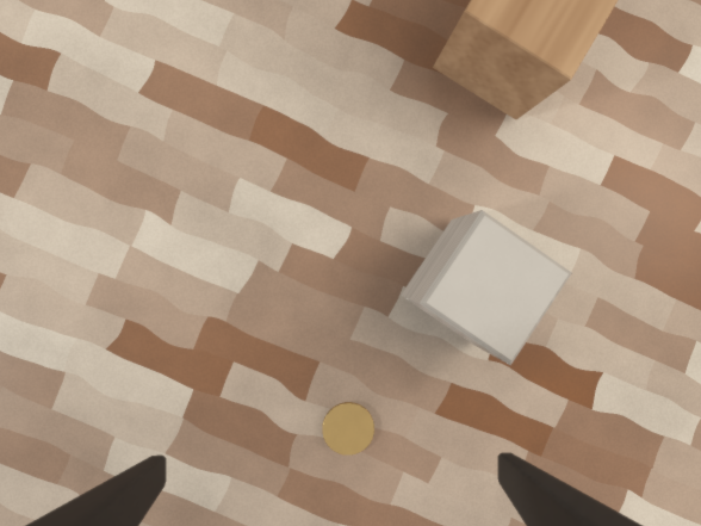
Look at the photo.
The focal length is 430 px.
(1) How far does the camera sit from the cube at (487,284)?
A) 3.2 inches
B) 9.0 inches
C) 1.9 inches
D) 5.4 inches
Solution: D
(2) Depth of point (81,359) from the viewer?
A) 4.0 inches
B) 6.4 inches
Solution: B
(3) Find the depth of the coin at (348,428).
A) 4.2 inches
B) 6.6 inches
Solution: B
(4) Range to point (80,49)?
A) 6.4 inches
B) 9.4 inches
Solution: A
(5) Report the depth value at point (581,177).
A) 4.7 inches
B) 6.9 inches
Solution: B
